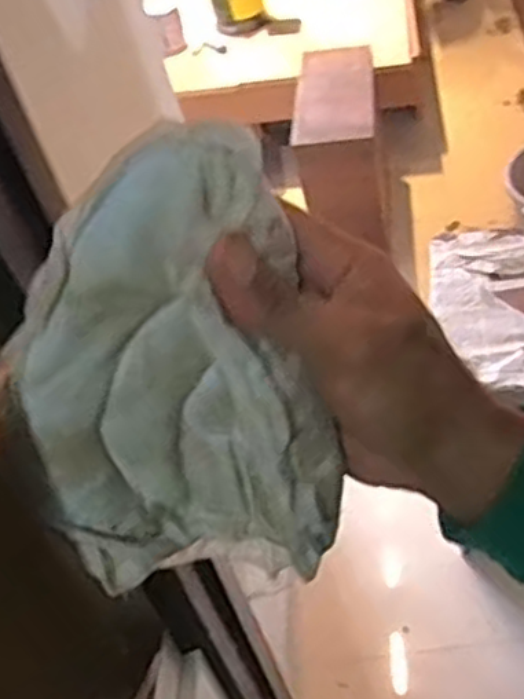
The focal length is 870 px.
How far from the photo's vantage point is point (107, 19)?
1029 mm

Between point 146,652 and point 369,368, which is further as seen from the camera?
point 146,652

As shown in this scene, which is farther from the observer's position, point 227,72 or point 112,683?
point 227,72

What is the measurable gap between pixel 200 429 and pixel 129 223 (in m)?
0.11

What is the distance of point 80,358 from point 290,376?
0.08 metres

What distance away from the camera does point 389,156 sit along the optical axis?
2.27m

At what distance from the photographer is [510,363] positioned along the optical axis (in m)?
1.32

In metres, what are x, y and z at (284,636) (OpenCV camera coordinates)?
(0.044, 0.493, 1.552)

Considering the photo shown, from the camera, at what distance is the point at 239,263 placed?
333mm

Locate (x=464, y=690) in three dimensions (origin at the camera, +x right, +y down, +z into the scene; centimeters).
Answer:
(33.1, 55.2, 141.4)

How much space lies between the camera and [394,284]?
0.35m

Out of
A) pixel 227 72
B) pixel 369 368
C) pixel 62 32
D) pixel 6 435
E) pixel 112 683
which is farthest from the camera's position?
pixel 227 72

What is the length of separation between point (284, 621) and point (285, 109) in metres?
1.31

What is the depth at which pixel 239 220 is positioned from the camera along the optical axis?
1.100 feet

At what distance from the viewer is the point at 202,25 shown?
7.915 feet

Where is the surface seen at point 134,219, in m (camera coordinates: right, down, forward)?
(-0.047, -0.049, 0.340)

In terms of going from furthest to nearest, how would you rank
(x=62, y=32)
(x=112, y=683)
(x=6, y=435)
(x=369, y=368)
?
1. (x=62, y=32)
2. (x=112, y=683)
3. (x=6, y=435)
4. (x=369, y=368)

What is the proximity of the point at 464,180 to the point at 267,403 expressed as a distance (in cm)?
205.6

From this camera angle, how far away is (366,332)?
1.081 ft

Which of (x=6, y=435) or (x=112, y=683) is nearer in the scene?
(x=6, y=435)

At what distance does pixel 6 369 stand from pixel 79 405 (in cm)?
3.2

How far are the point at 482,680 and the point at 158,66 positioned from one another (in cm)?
106.3

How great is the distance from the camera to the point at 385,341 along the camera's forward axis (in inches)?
12.96
